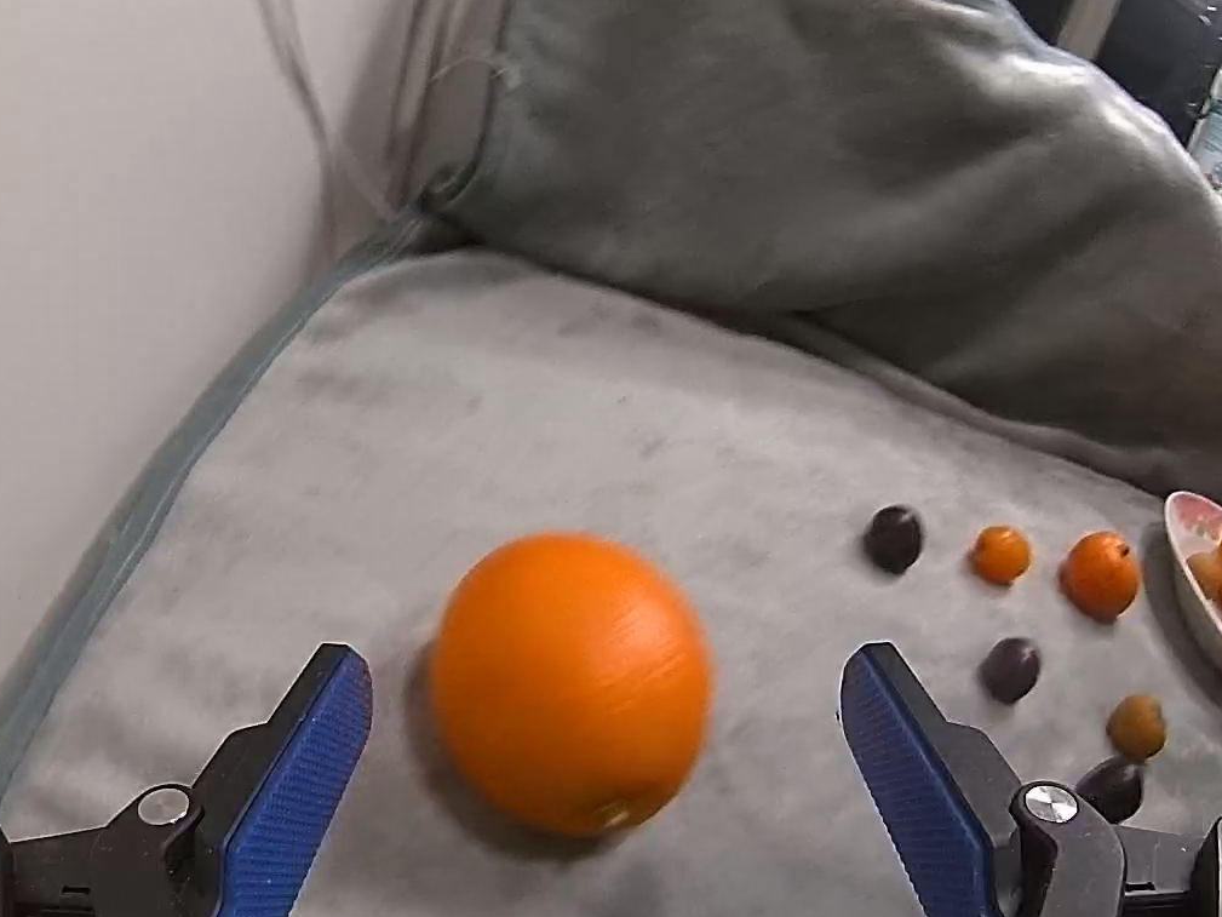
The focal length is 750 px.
Input: how far is the tiny orange fruit at pixel (1102, 571) from the large orange at pixel (571, 658) in real life
Reply in plain English.
Output: Straight line: 274mm.
Input: Which one's further back, the large orange at pixel (571, 658) or the tiny orange fruit at pixel (1102, 571)? Reply in plain English.
Output: The tiny orange fruit is further away.
Input: is the large orange at pixel (571, 658) over 40mm wide
True or false?
Output: True.
